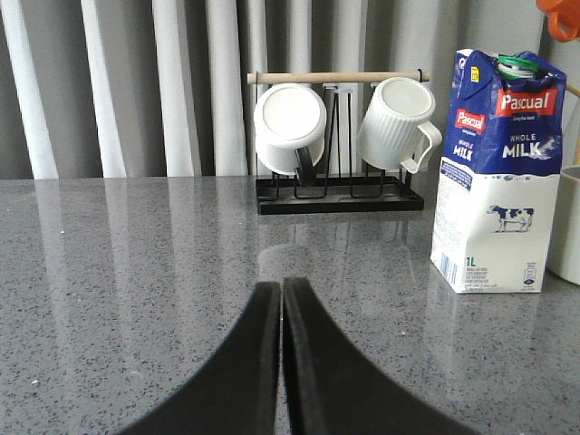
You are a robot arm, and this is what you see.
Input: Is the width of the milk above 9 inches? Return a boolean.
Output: false
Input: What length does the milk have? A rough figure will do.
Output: 8 inches
